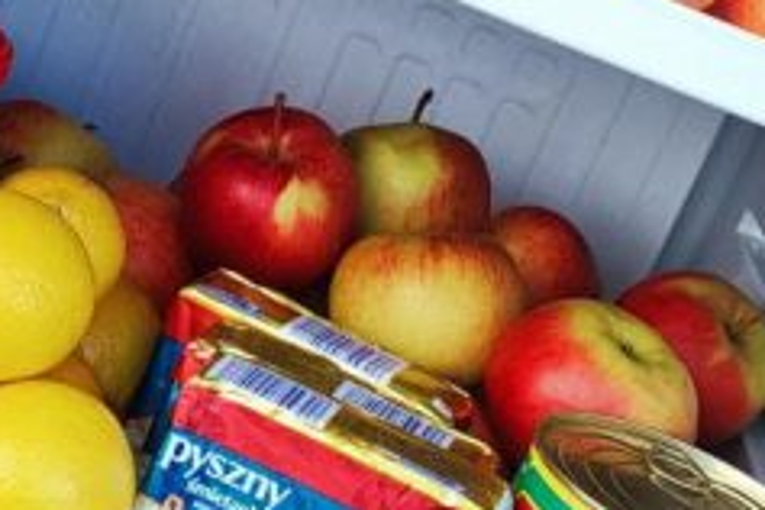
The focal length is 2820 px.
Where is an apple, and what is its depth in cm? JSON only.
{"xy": [585, 372], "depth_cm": 85.8}
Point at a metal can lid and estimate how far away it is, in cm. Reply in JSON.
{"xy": [692, 508], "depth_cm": 82.3}
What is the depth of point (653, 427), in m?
0.854
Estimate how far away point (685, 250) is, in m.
1.050
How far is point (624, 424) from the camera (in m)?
0.845
